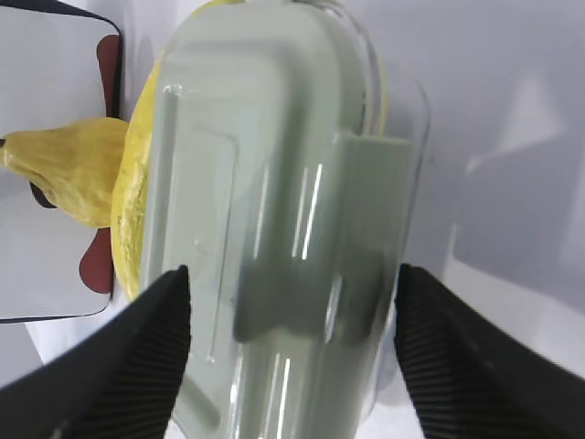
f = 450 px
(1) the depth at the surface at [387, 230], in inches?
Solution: 4.6 inches or so.
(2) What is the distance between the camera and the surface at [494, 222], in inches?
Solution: Depth: 5.1 inches.
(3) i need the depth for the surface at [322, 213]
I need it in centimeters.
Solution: That's 10.6 centimeters.
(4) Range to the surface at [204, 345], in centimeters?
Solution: Roughly 14.1 centimeters from the viewpoint.
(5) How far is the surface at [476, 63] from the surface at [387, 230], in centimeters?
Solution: I'd say 5.8 centimeters.
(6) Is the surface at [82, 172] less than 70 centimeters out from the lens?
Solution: Yes
